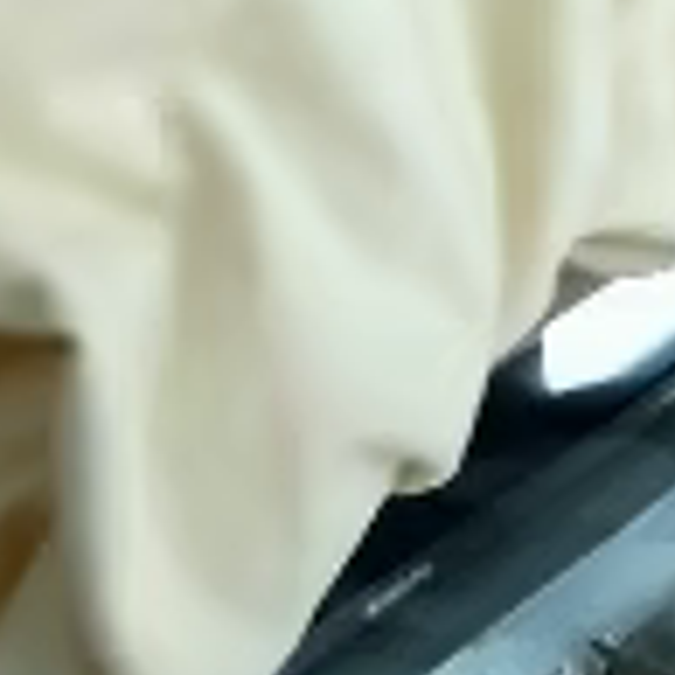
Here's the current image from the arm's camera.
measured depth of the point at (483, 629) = 506 millimetres
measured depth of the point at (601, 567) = 538 millimetres
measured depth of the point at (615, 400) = 550 millimetres
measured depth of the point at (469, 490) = 508 millimetres
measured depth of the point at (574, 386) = 530 millimetres
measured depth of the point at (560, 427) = 532 millimetres
